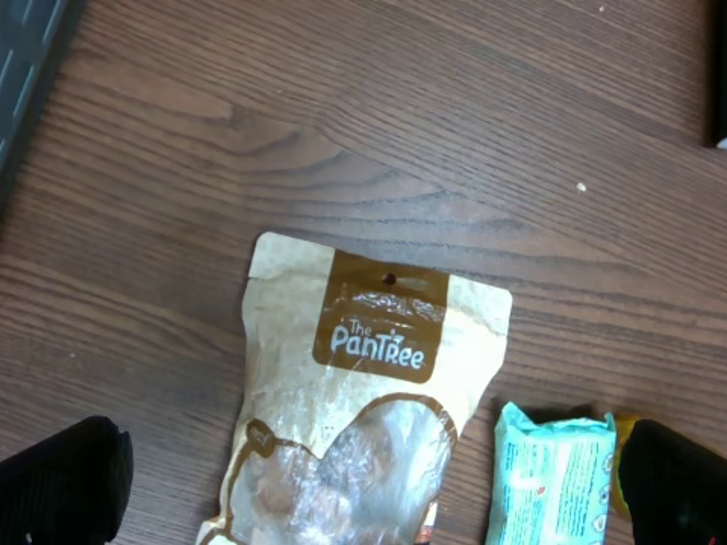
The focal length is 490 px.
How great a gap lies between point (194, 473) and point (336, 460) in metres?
0.091

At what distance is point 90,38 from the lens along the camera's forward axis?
10.57 inches

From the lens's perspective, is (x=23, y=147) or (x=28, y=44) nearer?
(x=28, y=44)

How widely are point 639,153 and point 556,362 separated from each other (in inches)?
5.71

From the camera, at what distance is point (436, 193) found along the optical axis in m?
0.300

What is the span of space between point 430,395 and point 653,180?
0.202 m

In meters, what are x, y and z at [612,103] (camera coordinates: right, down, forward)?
(0.158, -0.107, 0.311)

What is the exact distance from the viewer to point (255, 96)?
282mm

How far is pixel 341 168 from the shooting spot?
29.1 cm

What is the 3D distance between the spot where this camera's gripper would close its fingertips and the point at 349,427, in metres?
0.178

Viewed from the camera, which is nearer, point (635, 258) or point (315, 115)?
point (315, 115)

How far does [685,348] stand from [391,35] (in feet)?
0.919

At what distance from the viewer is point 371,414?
0.270 m

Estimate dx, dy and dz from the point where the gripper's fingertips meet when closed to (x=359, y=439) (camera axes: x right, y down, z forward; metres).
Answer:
(-0.001, 0.058, 0.174)

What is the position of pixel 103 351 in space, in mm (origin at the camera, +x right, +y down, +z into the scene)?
(-149, 46, 280)

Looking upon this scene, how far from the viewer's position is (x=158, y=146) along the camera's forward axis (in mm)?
277

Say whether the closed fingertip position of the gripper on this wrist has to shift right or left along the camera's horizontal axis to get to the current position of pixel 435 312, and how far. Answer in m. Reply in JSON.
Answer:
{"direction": "right", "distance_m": 0.042}

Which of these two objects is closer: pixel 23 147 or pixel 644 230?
pixel 23 147

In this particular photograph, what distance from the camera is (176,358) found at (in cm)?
28.6

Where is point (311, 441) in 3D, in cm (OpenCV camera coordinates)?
(-2.8, 9.0, 26.3)

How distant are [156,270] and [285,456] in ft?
0.418

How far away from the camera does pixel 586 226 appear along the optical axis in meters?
0.314

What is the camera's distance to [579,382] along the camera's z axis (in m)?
0.320

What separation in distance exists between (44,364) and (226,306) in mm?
107

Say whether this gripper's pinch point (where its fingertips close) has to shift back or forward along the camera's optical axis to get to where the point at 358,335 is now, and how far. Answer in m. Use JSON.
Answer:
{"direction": "forward", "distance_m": 0.173}

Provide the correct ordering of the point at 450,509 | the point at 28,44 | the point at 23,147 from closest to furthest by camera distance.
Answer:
the point at 28,44 → the point at 23,147 → the point at 450,509

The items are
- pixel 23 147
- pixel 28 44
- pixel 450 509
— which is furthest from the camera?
pixel 450 509
